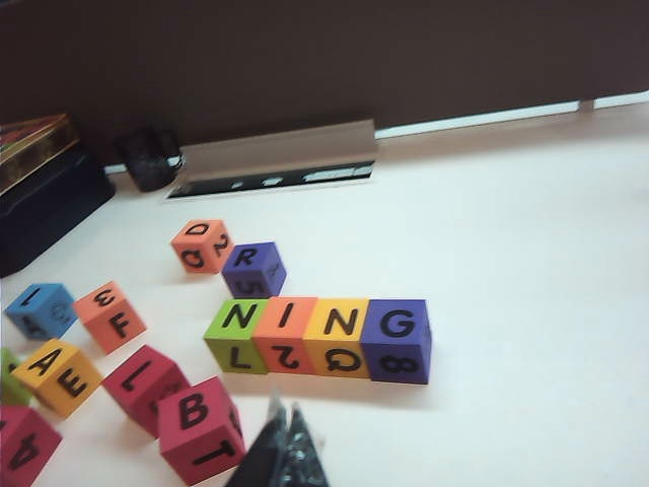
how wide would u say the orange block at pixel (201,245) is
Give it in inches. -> The orange block at pixel (201,245) measures 2.8 inches across.
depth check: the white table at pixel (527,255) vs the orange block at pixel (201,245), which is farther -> Given the white table and the orange block at pixel (201,245), the farther one from the lens is the orange block.
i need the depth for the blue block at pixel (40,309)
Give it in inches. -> The distance between the camera and the blue block at pixel (40,309) comes out to 21.3 inches.
